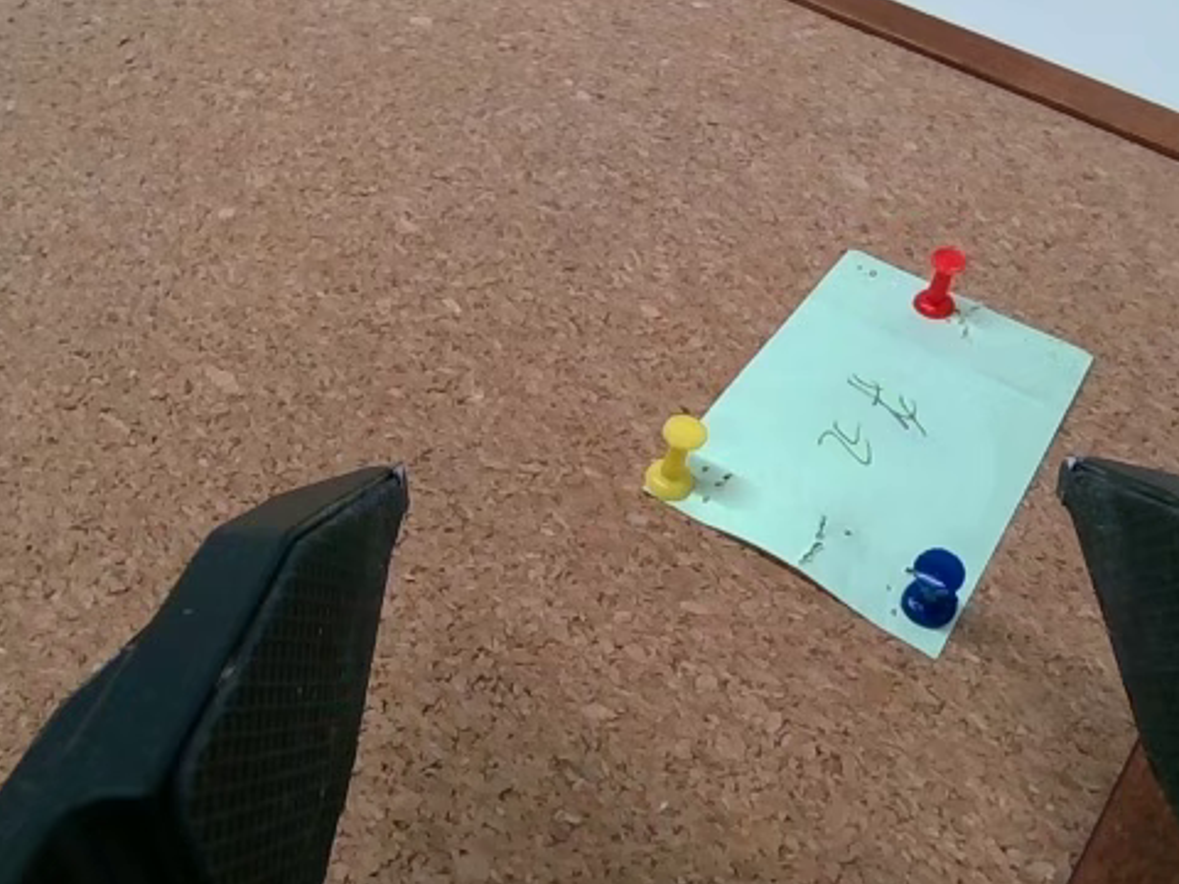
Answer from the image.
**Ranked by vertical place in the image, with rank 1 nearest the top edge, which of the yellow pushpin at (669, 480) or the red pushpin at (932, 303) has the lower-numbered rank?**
The red pushpin.

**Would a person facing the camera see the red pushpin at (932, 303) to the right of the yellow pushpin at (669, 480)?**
No.

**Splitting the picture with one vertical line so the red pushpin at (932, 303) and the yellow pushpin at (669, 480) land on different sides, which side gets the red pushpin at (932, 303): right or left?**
Right.

